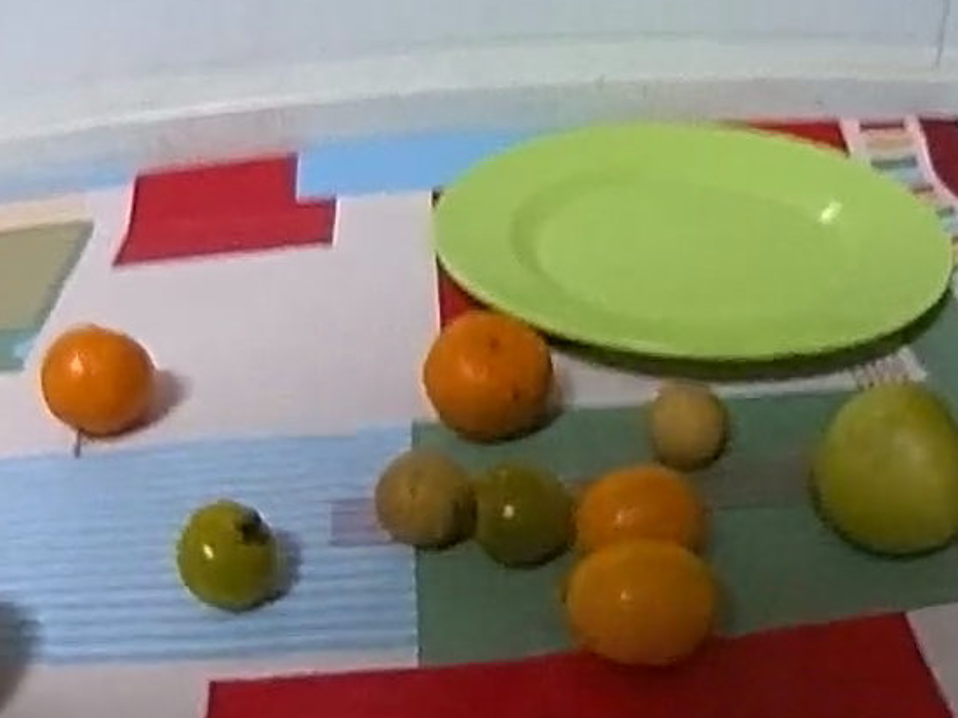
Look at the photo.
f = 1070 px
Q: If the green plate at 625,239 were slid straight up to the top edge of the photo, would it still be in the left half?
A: No.
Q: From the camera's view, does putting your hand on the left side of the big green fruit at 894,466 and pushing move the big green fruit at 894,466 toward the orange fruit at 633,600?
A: No.
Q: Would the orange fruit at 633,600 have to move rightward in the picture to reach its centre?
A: No.
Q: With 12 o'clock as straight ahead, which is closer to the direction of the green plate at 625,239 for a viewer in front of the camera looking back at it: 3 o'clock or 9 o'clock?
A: 9 o'clock.
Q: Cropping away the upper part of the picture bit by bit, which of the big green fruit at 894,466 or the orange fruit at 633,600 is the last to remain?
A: The orange fruit.
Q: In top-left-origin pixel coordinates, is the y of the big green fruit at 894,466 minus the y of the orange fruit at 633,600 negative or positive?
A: Negative.
